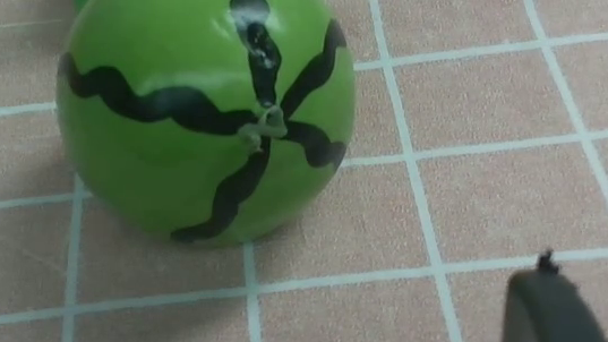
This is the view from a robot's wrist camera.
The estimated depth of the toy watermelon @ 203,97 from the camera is 23.1 cm.
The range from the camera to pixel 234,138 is 23.5 cm.
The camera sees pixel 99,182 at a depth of 25.1 cm.
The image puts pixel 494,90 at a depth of 32.0 cm.
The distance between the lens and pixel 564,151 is 30.2 cm.
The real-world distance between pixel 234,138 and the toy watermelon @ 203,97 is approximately 1.2 cm.
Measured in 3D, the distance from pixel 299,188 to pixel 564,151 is 8.9 cm.
